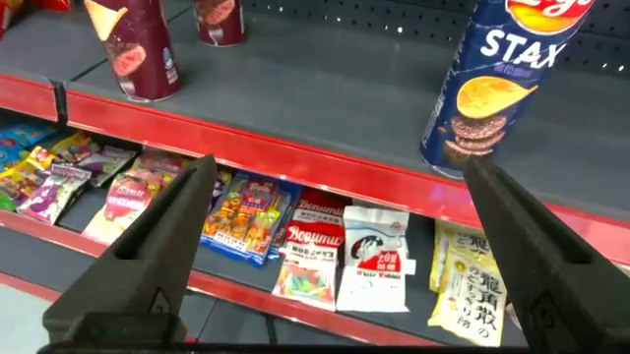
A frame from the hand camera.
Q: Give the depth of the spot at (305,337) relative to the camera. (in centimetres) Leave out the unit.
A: 92
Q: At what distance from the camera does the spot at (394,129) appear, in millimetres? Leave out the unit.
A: 335
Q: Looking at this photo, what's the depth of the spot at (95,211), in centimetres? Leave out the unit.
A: 73
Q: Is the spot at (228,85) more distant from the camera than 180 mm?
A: yes
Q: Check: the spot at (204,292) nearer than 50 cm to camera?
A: no
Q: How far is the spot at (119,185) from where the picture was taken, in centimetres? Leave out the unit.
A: 74
